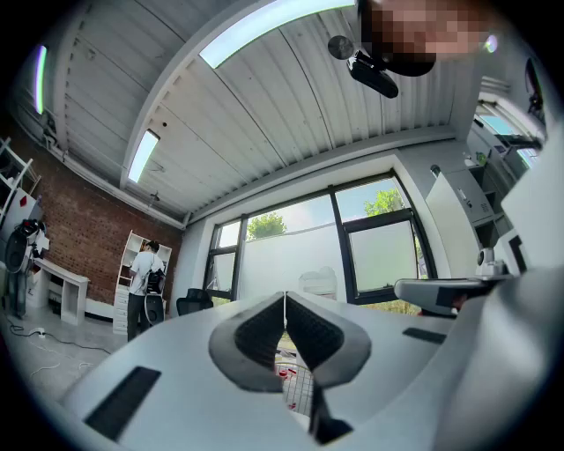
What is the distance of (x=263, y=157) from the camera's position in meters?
1.702

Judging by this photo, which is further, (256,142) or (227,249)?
(227,249)

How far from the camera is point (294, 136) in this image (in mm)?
1439

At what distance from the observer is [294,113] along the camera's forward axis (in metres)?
1.177

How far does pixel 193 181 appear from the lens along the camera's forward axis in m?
2.035

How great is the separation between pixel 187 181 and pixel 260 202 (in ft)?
4.546

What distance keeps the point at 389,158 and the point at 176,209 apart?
13.828 ft

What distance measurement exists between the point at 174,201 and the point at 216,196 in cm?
111.7

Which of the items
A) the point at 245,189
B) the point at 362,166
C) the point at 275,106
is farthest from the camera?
the point at 245,189

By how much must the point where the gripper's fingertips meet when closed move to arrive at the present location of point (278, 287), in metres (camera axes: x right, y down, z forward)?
(-0.055, 0.764, 1.562)

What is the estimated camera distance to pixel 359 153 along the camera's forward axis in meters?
1.400

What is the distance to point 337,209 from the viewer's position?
158.4 cm

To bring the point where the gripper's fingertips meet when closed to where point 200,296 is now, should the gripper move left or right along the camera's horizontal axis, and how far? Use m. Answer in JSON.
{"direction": "left", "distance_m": 1.032}

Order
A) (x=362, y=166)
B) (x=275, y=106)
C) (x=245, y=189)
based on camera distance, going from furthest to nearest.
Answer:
(x=245, y=189), (x=362, y=166), (x=275, y=106)

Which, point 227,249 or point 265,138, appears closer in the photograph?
point 265,138

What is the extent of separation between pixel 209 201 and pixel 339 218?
2.468m

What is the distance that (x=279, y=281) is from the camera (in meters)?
1.695

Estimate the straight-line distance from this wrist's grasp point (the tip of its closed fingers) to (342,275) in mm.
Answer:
1496

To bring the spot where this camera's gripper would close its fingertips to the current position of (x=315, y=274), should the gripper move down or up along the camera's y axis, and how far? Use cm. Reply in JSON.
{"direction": "down", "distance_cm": 28.6}

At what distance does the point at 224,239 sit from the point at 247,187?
125.4 centimetres

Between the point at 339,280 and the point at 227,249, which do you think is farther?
the point at 227,249

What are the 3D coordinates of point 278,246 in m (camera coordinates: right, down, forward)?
(-0.052, 0.294, 1.925)

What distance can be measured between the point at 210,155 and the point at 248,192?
799mm

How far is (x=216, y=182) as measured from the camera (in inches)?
82.46

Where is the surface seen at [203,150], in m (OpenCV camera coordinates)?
(-1.070, -1.041, 1.516)

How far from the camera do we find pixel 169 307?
220.1cm

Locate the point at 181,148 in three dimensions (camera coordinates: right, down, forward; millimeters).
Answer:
(-1395, -1084, 1430)
